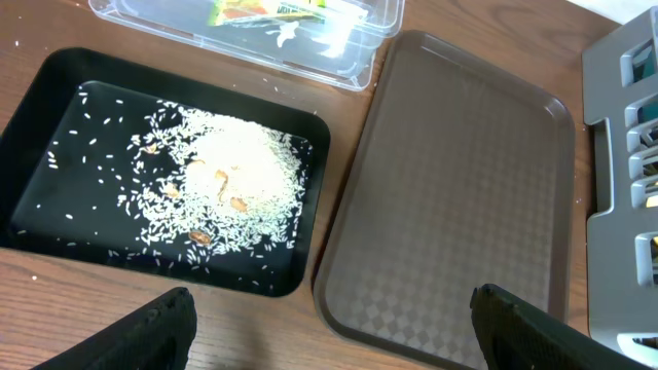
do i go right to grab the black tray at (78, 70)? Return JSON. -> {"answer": false}
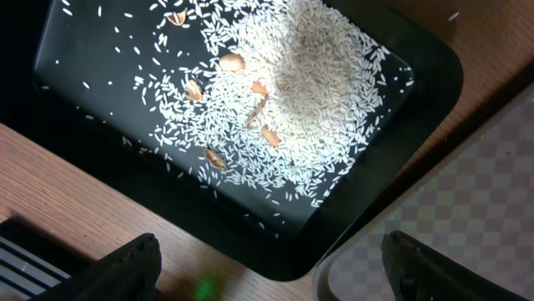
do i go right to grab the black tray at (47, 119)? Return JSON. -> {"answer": false}
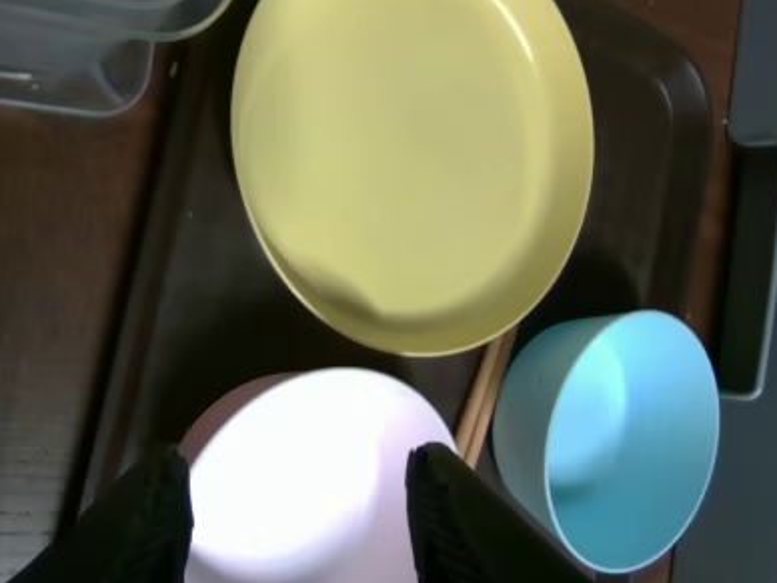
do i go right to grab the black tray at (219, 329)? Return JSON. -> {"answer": false}
